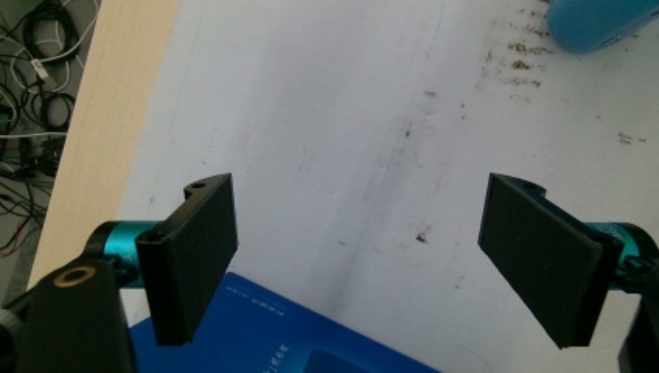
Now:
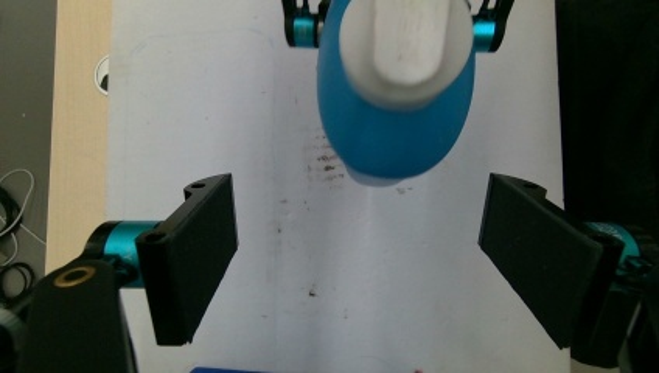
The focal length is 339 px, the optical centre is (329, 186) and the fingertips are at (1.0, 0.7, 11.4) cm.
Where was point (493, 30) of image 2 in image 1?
out of view
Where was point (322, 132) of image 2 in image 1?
[533, 9]
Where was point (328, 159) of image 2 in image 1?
[526, 51]
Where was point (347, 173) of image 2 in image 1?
[547, 81]
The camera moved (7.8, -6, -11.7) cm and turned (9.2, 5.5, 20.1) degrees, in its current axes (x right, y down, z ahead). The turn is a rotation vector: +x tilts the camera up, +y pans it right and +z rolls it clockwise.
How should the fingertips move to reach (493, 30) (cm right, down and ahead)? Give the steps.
In image 1: out of view, so can't triangulate
Estimated depth: about 13.9 cm
Right of the camera = (x - centre x) * depth / focal length = (493 - 329) * 13.9 / 339 = 6.7 cm
Down from the camera = (y - centre y) * depth / focal length = (30 - 186) * 13.9 / 339 = -6.4 cm
Offset = (right, down, depth) - fingertips = (6.7, -6.4, 13.9) - (1.0, 0.7, 11.4) = (5.7, -7.1, 2.5) cm
Between the fingers? no
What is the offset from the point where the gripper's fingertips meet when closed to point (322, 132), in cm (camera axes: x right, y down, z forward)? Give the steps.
In image 1: (533, 9)
Lens distortion: small
With the camera's turn undone = (533, 9) rotated by (-9.2, -5.5, -20.1) degrees = (423, 32)
Parallax in x = 423 - 322 = 101 px
Pixels from centre = 423 - 329 = 94 px
Depth = (focal length * move right - pixels from centre * move ahead) / parallax = (339 * 7.8 - 94 * (-11.7)) / 101 = (2644.2 - (-1099.8)) / 101 = 3744 / 101 = 37.1 cm
Right of the camera = (x - centre x) * depth / focal length = (322 - 329) * 37.1 / 339 = -0.8 cm
Down from the camera = (y - centre y) * depth / focal length = (132 - 186) * 37.1 / 339 = -5.9 cm
Offset = (right, down, depth) - fingertips = (-0.8, -5.9, 37.1) - (1.0, 0.7, 11.4) = (-1.8, -6.6, 25.7) cm
Between the fingers? no
